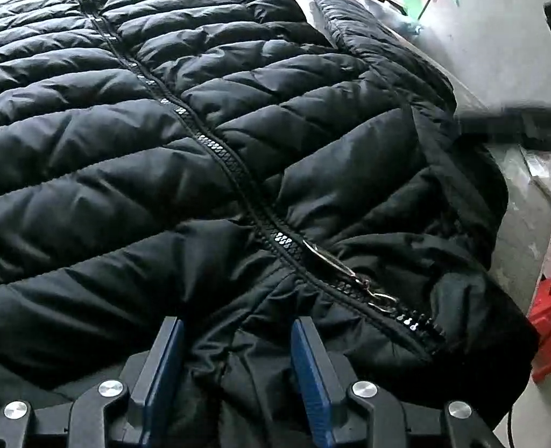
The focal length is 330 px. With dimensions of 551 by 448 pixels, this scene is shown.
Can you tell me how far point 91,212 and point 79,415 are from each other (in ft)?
0.335

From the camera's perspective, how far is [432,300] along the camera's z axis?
0.468ft

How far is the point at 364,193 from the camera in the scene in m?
0.187

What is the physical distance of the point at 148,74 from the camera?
0.718ft

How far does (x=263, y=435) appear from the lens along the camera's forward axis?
3.97 inches

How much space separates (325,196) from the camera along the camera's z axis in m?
0.182

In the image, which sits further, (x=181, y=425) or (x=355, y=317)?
(x=355, y=317)

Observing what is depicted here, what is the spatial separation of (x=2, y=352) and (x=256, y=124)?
17.8 centimetres

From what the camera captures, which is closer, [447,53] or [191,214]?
[191,214]

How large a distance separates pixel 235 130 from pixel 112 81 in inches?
3.68

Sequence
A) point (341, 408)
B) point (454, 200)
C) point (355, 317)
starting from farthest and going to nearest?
point (454, 200)
point (355, 317)
point (341, 408)

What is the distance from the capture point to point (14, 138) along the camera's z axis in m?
0.136

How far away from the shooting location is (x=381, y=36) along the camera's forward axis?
339 millimetres

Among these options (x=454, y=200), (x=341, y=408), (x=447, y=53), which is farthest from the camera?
(x=447, y=53)

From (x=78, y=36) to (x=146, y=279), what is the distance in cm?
23.7

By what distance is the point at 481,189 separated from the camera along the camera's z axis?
21.7cm

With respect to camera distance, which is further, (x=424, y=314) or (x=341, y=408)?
(x=424, y=314)

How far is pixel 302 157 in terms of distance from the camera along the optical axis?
0.650 feet

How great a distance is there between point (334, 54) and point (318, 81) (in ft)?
0.221

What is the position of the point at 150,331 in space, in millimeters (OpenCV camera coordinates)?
(-50, 44, 123)

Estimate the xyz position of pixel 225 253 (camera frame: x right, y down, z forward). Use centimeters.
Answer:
(-2.3, 1.4, 15.0)

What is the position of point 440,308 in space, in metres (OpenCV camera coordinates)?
(0.077, 0.038, 0.137)

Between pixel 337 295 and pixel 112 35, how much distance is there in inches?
11.07
